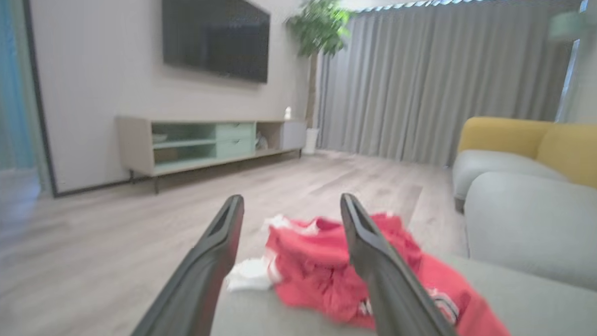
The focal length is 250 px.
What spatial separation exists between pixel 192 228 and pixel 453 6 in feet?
12.525

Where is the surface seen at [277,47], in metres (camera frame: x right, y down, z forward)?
(-0.247, -1.415, 2.954)

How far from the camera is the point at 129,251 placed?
0.986 meters

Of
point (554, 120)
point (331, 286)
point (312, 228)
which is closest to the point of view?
point (331, 286)

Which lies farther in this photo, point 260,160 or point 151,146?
point 260,160

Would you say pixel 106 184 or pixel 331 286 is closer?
pixel 331 286

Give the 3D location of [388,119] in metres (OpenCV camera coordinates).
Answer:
(1.290, -0.692, 3.602)

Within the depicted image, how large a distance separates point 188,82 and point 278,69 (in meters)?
1.271

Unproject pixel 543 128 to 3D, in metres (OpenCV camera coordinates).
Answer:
(2.142, -0.347, 2.136)

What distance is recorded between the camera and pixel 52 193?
1427 mm

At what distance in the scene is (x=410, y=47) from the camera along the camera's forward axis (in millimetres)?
3355

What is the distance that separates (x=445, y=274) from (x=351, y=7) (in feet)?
13.549

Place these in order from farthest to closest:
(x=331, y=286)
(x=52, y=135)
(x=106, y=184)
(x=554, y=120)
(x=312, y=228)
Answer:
(x=554, y=120), (x=106, y=184), (x=52, y=135), (x=312, y=228), (x=331, y=286)

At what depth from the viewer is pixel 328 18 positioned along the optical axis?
2.946 m

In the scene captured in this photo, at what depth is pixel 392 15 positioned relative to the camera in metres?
3.413

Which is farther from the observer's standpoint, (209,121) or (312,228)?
(209,121)

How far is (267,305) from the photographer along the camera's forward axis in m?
0.307

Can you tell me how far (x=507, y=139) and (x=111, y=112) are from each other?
3.304 m

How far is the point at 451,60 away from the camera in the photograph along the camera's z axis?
3158mm

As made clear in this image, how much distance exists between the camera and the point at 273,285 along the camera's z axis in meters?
0.332

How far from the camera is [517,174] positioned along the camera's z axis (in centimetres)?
128.9

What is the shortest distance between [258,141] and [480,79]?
2.778 metres

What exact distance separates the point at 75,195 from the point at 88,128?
17.72 inches
